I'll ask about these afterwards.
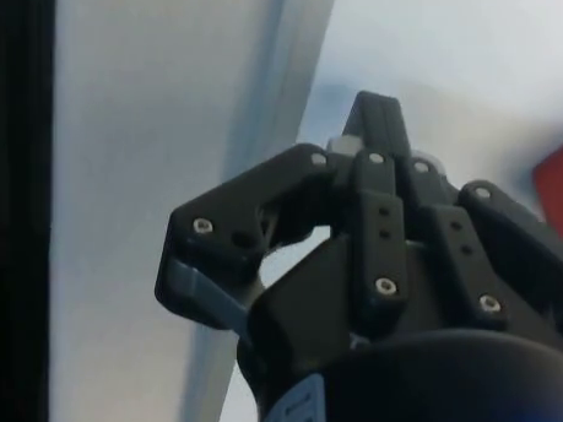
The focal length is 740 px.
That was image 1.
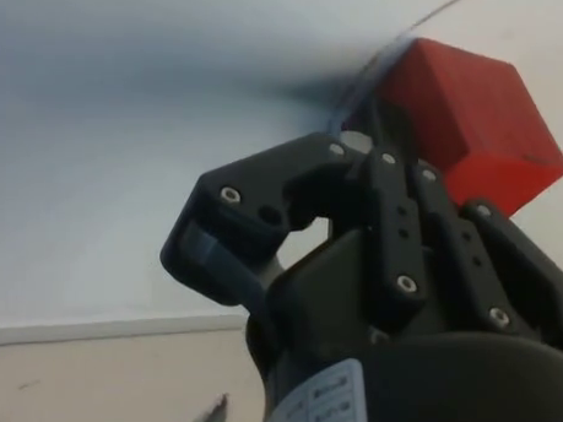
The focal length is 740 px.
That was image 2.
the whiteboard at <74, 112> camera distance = 25.5 centimeters
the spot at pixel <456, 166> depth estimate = 22.4 centimeters
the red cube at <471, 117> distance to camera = 23.3 centimeters
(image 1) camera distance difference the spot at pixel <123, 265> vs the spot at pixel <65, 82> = 5.9 centimeters
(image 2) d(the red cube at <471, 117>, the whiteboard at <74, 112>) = 13.1 centimeters
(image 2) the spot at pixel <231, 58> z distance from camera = 25.0 centimeters
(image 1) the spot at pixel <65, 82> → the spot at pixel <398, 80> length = 13.0 centimeters
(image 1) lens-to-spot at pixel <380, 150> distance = 20.5 centimeters
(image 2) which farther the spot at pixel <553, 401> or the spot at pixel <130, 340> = The spot at pixel <130, 340>
